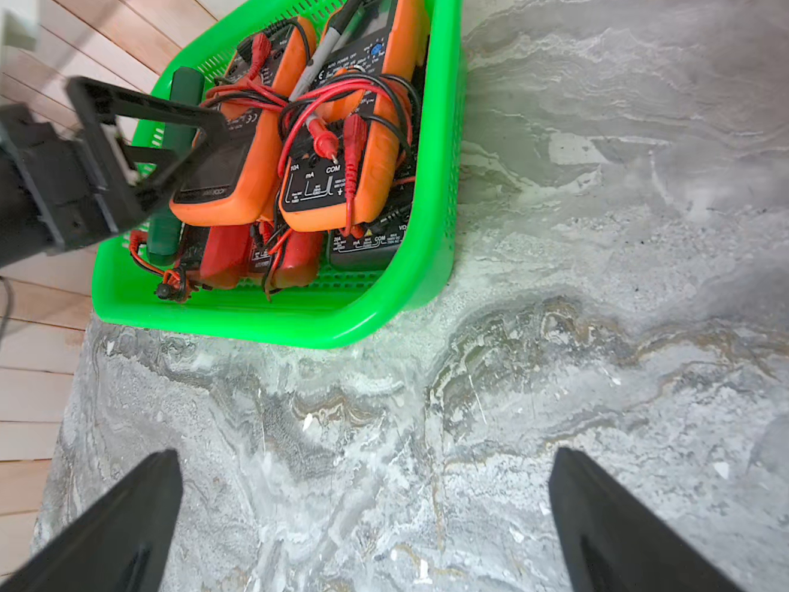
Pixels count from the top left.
you're the gripper. is the basket at <253, 323> less than 8in from your fingertips?
A: Yes
B: No
A
